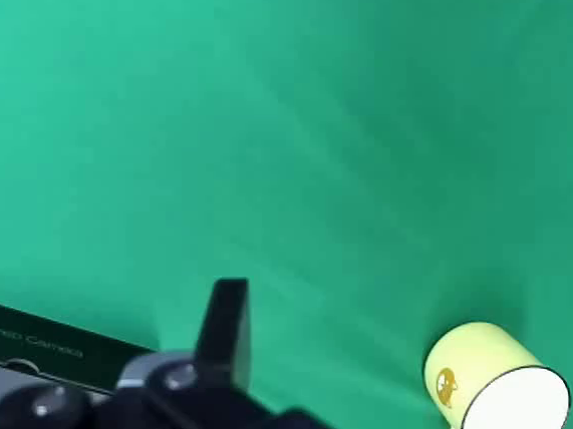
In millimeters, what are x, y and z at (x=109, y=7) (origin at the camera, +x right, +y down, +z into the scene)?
(-111, -131, 472)

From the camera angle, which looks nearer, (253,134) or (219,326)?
(219,326)

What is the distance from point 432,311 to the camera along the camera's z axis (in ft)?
2.03

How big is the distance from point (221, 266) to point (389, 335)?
0.532ft

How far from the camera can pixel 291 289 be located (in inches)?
22.71

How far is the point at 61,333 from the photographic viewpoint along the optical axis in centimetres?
52.5

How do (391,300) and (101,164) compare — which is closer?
(101,164)

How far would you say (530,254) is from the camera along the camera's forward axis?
62.4 centimetres

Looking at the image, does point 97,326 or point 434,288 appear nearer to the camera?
point 97,326

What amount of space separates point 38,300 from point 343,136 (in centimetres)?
24.8

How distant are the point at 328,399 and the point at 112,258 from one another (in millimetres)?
224

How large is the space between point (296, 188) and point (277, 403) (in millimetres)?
189

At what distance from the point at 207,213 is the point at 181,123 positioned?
0.07 metres

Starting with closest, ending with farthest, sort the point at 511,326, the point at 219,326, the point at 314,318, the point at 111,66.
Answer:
the point at 219,326 → the point at 111,66 → the point at 314,318 → the point at 511,326

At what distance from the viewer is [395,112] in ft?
1.79

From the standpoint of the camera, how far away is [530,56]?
0.56m

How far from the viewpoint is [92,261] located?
0.53 metres

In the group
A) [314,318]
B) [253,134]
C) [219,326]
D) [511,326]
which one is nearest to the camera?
[219,326]

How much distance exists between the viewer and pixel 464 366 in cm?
58.7

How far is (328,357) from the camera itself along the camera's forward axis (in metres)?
0.61

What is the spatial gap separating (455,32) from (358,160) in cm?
11.7

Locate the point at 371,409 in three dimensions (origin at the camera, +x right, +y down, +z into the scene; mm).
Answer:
(75, 171, 641)

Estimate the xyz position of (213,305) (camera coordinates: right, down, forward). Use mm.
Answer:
(-14, 17, 141)
